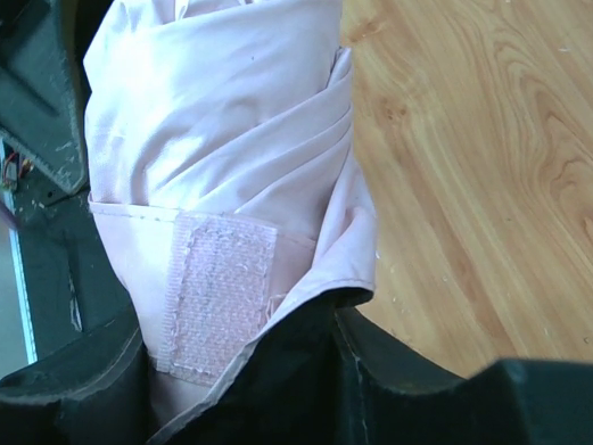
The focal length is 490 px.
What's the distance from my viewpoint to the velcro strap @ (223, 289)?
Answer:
Roughly 89 mm
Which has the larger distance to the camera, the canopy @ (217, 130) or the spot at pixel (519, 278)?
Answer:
The spot at pixel (519, 278)
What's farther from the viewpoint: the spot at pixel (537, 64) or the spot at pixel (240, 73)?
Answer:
The spot at pixel (537, 64)
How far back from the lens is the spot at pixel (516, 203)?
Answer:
Roughly 389 mm
